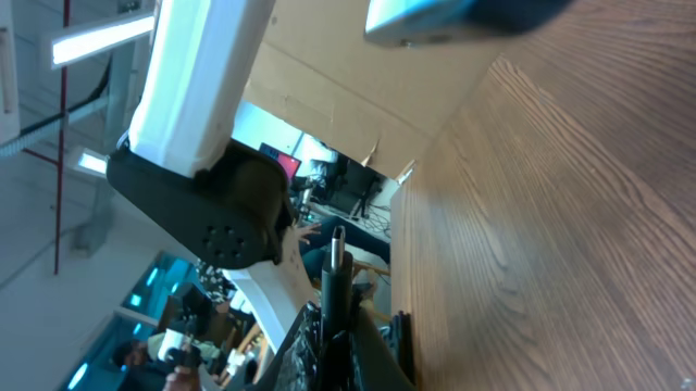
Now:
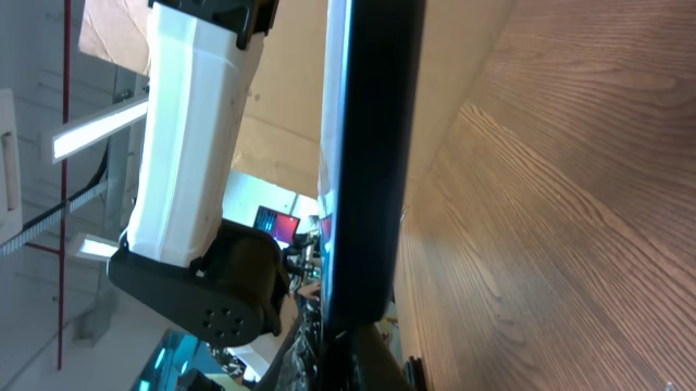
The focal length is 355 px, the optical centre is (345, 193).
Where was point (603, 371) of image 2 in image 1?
[610, 357]
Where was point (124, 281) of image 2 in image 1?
moved
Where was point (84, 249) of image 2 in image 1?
[82, 163]
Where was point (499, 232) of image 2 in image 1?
[516, 201]
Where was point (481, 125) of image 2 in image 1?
[513, 84]
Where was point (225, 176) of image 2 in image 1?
[236, 90]
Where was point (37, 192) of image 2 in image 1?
[35, 98]
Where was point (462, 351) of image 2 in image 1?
[456, 313]
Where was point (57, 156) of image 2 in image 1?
[56, 62]
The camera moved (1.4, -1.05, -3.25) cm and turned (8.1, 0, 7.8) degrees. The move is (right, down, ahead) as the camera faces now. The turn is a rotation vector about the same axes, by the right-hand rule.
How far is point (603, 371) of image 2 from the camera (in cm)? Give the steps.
Match in image 1: (610, 357)
Lens distortion: small
Corrected for the turn = (610, 357) rotated by (-8.1, 0, -7.8) degrees = (654, 381)
Disparity in x = 654 - 603 = 51 px
Pixels from centre = 654 - 345 = 309 px
Depth = (focal length * move right - pixels from centre * move ahead) / disparity = (355 * 1.4 - 309 * (-3.25)) / 51 = (497 - (-1004.25)) / 51 = 1501.25 / 51 = 29.4 cm
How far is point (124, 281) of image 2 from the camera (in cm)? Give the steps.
Match in image 1: it moved, so can't triangulate
Depth by eye: about 27.1 cm
